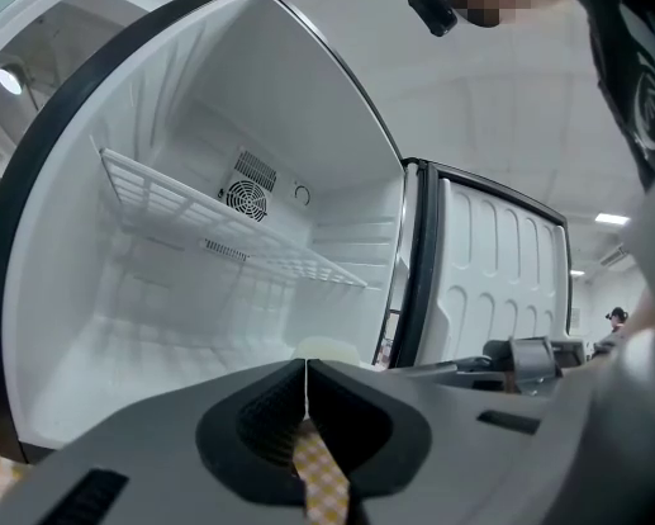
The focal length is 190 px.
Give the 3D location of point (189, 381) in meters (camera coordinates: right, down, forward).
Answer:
(-0.143, 0.128, 0.150)

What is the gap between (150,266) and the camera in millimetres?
201

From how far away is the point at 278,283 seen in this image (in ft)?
1.272

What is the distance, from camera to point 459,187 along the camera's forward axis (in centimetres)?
32.8

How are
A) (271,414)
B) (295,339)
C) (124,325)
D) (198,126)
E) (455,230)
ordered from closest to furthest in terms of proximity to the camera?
(271,414), (124,325), (198,126), (455,230), (295,339)

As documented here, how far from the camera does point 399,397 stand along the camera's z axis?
0.065 meters

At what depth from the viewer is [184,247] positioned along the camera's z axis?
0.240m

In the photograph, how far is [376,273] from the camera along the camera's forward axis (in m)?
0.325

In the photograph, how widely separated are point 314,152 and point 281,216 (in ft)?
0.471

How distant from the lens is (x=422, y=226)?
308 millimetres

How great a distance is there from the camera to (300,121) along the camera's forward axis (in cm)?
27.7

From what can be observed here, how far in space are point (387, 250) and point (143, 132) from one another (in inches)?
14.34

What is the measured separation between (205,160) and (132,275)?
21.2 centimetres

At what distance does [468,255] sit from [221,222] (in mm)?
373

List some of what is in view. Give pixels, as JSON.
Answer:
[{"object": "wire shelf", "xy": [235, 230]}, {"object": "plate", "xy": [328, 351]}]

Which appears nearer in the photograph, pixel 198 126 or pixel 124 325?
pixel 124 325

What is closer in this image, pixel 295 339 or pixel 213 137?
pixel 213 137

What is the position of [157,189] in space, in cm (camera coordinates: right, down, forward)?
(-12.4, -5.6, 10.4)
